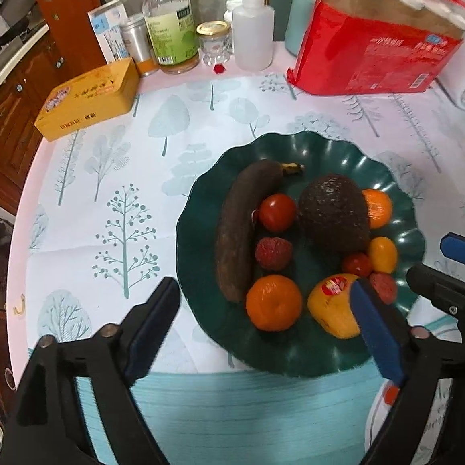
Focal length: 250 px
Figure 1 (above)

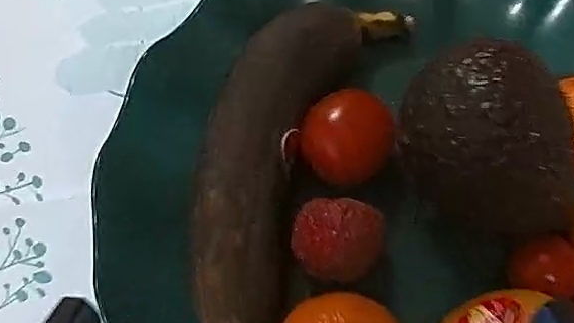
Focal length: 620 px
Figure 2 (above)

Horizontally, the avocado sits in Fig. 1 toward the right.
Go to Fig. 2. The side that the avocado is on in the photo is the right.
